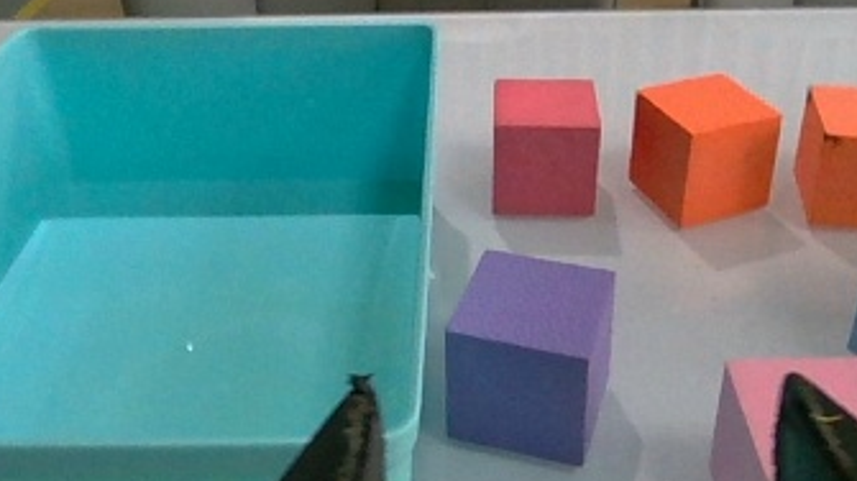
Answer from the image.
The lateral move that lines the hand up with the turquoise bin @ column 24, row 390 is 20.7 centimetres left.
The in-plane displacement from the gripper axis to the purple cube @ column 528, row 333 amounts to 1.9 centimetres right and 18.9 centimetres down.
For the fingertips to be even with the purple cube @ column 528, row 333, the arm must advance 23.6 centimetres.
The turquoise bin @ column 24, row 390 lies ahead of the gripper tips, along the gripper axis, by 27.6 centimetres.
